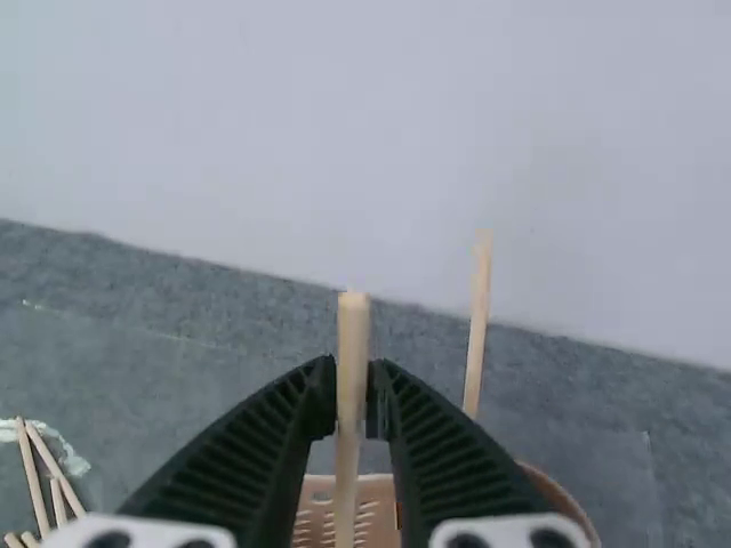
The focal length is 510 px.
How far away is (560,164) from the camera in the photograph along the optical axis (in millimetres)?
377

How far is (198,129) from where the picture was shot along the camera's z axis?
40.9 centimetres

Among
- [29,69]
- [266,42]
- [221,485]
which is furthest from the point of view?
[29,69]

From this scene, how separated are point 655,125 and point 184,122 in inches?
13.53

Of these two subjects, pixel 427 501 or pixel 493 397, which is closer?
pixel 427 501

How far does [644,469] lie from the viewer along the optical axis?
0.41 meters

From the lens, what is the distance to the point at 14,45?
38.6 centimetres

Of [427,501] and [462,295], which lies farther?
[462,295]

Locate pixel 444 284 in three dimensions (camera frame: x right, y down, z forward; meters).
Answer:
(0.064, 0.010, 0.479)

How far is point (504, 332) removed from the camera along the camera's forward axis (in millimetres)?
489

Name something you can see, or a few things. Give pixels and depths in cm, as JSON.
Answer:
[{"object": "bare white wall", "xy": [344, 114], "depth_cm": 37.9}]

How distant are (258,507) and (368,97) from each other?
32.8cm

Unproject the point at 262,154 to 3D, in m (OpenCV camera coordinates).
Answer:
(-0.092, -0.097, 0.415)

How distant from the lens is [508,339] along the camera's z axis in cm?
48.4

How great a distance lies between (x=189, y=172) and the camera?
440 millimetres

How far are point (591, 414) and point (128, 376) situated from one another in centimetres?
38.4

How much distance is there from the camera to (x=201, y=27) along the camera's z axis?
1.160 ft

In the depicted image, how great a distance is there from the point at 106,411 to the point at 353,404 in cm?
34.2
